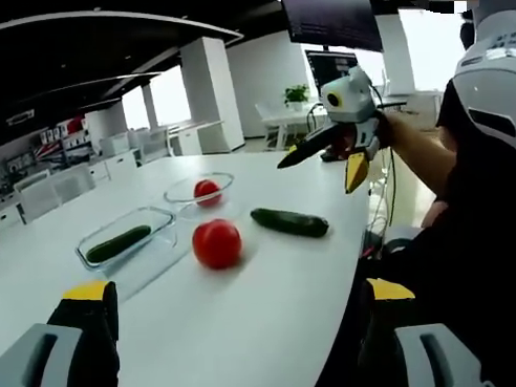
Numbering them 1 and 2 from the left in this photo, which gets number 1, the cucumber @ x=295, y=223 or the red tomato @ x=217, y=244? the red tomato
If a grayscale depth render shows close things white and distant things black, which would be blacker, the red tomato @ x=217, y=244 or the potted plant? the potted plant
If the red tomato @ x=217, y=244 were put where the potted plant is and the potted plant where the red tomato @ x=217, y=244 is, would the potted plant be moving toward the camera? yes
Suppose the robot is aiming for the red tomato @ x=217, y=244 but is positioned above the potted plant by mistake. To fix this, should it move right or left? left
